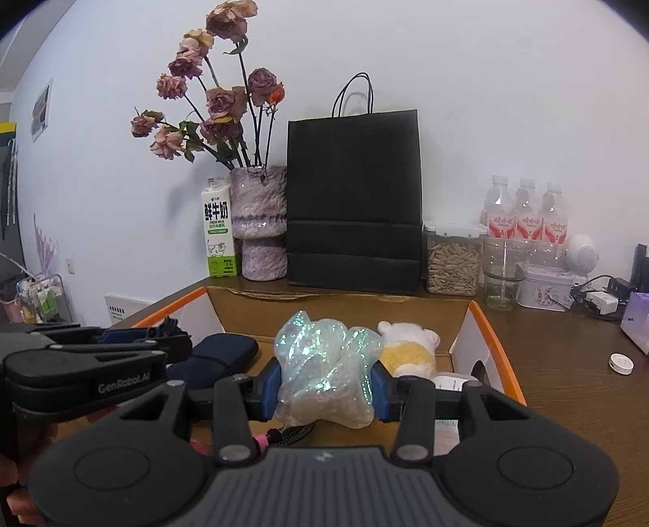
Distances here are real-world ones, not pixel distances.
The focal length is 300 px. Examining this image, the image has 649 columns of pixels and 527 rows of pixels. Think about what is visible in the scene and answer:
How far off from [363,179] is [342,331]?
43.0cm

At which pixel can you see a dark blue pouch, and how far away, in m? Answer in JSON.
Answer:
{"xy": [223, 352], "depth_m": 0.302}

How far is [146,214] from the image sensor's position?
85.9cm

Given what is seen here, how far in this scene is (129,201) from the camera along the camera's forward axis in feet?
2.862

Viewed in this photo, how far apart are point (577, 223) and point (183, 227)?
1030 millimetres

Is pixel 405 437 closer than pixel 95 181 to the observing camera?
Yes

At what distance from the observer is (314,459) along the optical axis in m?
0.055

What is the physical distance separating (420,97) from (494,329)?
0.474 meters

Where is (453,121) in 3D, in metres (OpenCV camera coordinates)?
(0.261, -0.349, 0.502)

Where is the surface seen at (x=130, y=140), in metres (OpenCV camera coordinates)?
(-0.678, -0.532, 0.789)

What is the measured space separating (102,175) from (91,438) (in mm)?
1285

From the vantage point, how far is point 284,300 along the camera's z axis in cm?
35.9

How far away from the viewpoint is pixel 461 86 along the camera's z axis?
18.34 inches

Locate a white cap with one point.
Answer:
(622, 363)

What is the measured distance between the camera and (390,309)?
326 millimetres

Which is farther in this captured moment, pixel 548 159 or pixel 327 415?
pixel 548 159

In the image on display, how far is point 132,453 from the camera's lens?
0.047 meters

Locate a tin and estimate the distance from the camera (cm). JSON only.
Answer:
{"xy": [547, 288], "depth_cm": 42.5}

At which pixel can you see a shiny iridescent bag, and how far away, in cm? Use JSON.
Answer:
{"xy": [324, 365], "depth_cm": 12.8}

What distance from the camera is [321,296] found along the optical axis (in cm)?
34.5

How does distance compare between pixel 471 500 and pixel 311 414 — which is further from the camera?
pixel 311 414
